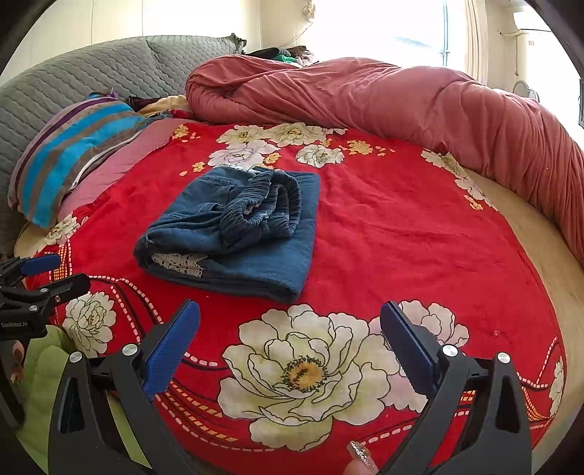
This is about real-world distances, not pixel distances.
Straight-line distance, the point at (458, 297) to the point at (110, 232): 493 mm.
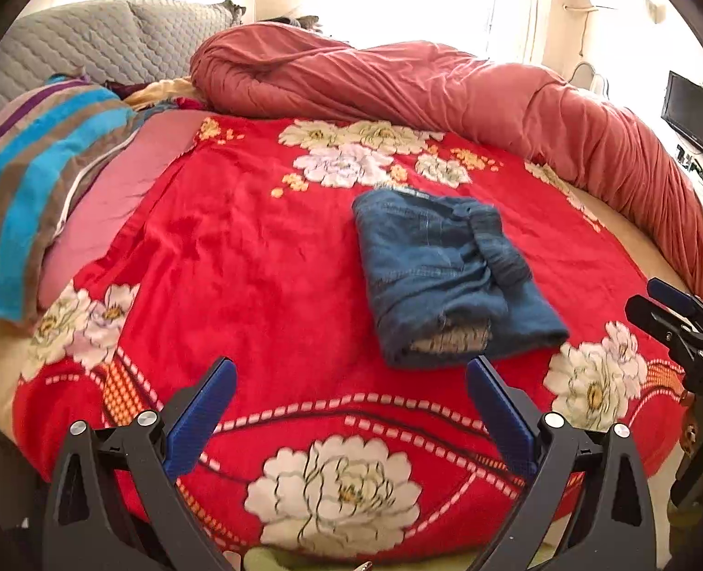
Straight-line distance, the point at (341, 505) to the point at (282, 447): 51 mm.
